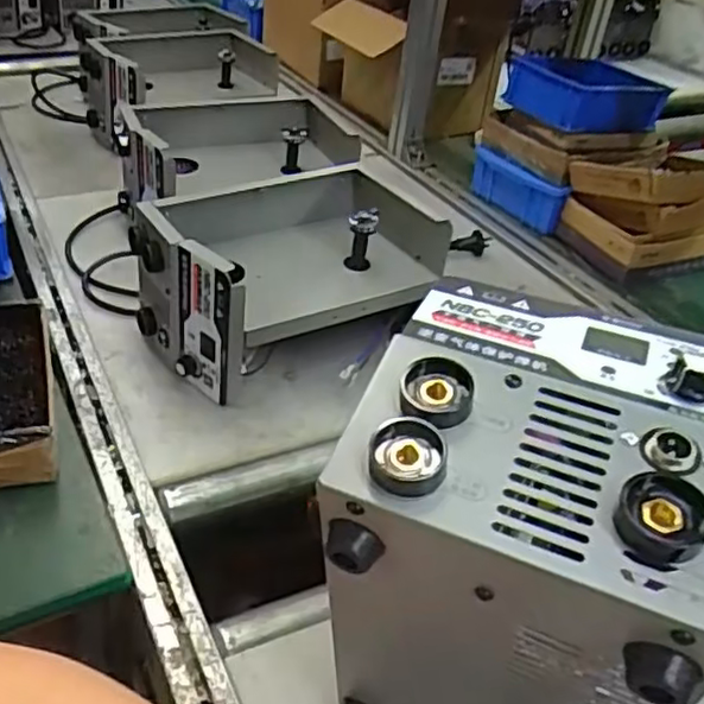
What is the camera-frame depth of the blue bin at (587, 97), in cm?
106.6
